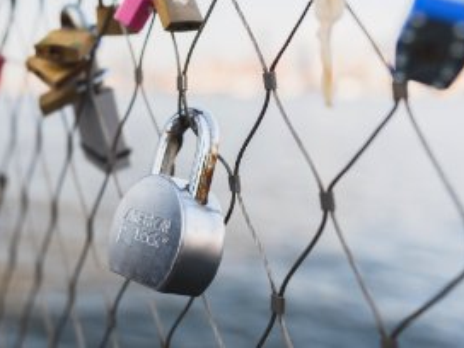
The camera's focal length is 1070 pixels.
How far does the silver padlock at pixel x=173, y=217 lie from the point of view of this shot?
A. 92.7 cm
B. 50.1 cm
B
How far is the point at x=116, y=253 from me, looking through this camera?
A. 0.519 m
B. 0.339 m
A
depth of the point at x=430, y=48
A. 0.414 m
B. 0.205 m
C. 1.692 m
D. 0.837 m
A
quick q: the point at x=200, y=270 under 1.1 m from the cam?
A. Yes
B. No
A
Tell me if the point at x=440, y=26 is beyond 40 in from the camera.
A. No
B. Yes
A
